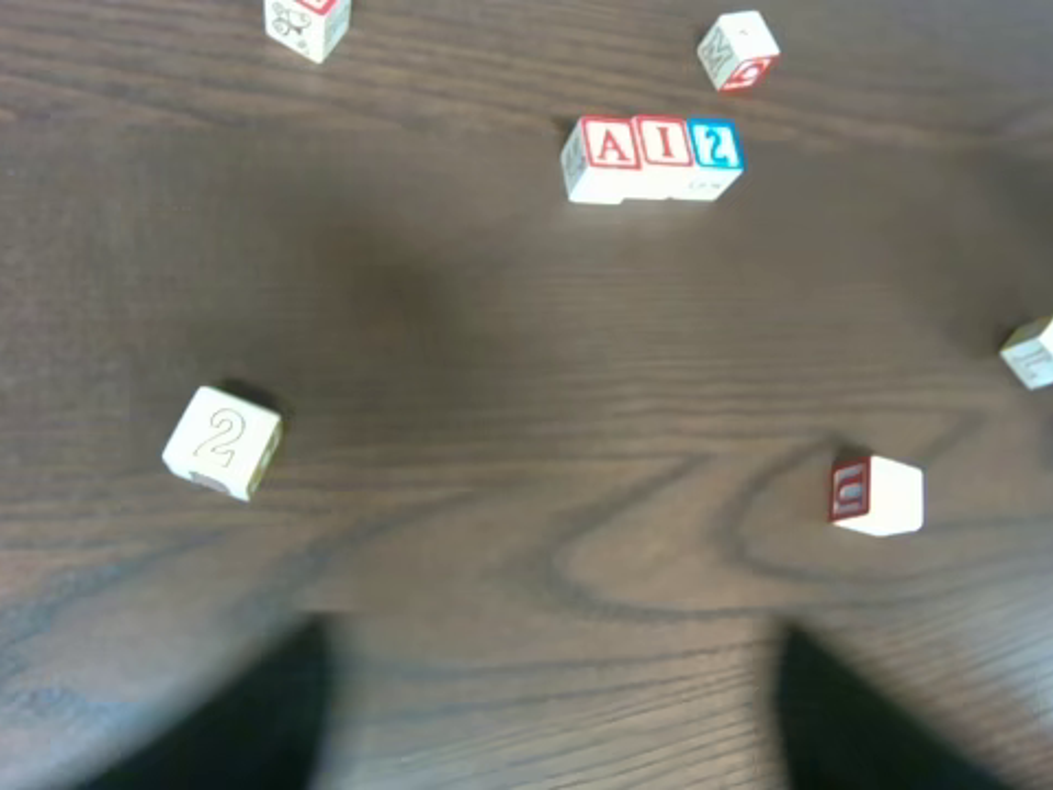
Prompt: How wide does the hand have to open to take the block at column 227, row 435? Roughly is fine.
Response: roughly 3 centimeters

